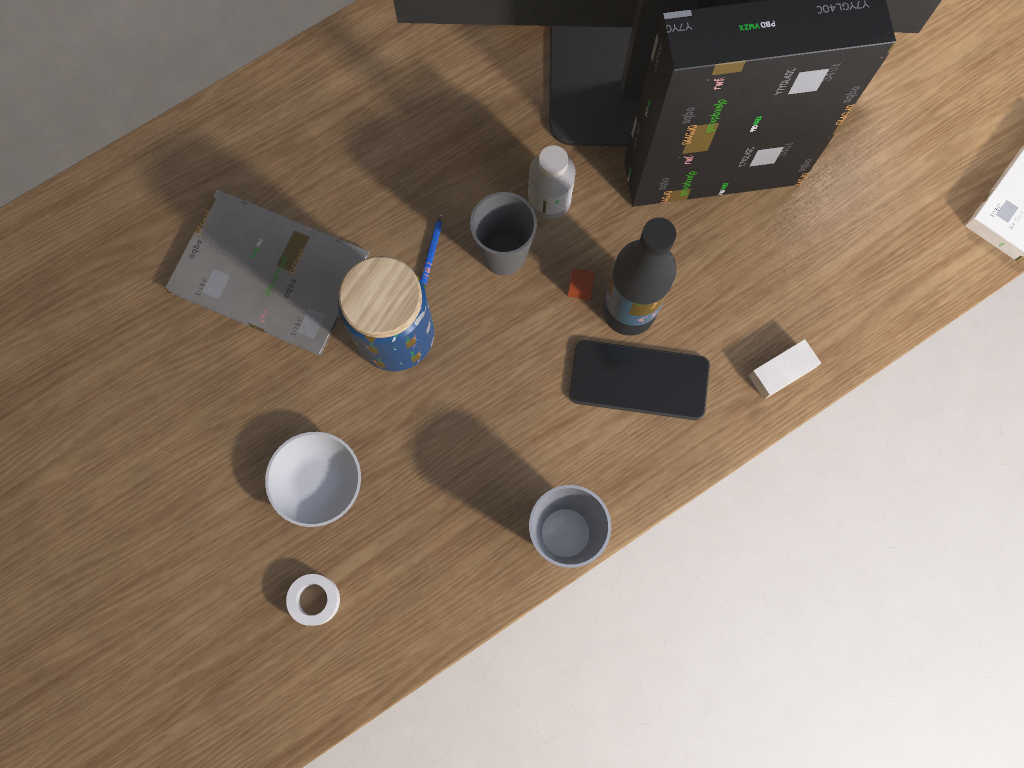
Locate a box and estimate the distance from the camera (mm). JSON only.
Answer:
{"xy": [750, 94], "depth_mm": 941}

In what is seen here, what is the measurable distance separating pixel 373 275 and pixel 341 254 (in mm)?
159

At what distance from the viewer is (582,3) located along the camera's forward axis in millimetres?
1050

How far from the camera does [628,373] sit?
3.667 ft

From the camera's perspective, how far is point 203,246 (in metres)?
1.145

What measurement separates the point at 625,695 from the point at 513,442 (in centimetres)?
81.6

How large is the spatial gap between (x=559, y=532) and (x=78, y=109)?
1435mm

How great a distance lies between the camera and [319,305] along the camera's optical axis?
113.1cm

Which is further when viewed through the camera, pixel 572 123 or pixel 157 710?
pixel 572 123

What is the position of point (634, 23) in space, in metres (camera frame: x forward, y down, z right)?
(1.069, -0.372, 0.126)

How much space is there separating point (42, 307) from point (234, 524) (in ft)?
1.074

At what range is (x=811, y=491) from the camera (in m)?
1.830

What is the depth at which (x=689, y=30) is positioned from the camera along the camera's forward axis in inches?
34.89

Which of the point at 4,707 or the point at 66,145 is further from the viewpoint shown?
the point at 66,145

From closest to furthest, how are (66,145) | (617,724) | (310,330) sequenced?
(310,330) → (617,724) → (66,145)

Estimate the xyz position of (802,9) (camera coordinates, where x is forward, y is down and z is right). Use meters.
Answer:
(0.891, -0.322, 0.250)

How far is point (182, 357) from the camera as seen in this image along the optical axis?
44.41 inches

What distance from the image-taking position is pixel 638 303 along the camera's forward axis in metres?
1.022
